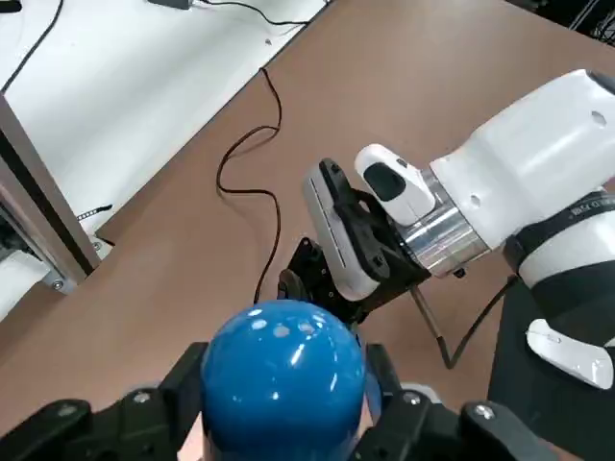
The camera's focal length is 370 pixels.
In the image, to point at the metal post at (36, 208), up or down for the end effector?

up

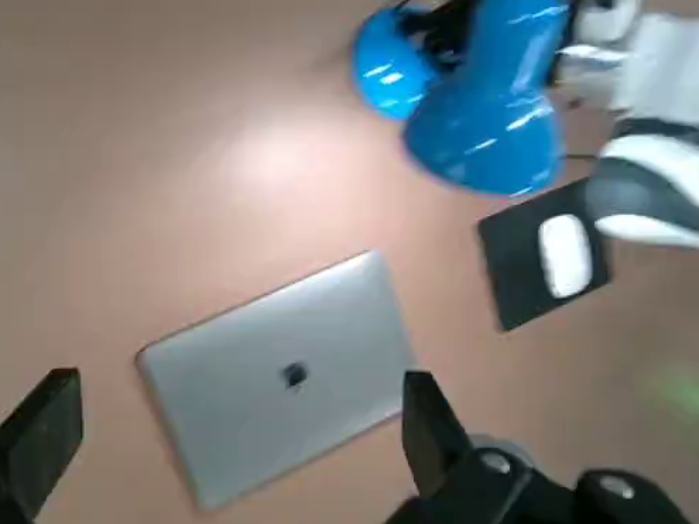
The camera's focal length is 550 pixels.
In the image, to point at the lampshade at (485, 130), up or down for the end effector?

up

